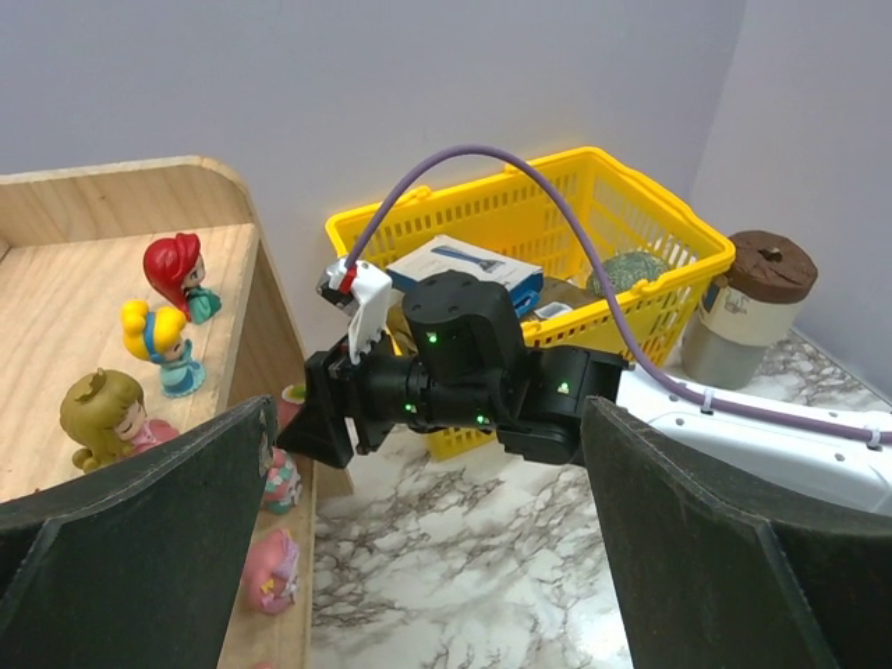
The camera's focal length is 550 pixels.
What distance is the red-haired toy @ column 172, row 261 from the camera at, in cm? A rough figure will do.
32
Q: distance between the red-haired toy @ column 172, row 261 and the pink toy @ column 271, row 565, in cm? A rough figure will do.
23
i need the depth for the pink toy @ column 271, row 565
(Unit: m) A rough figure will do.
0.39
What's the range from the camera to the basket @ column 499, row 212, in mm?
855
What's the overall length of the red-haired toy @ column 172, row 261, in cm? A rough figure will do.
5
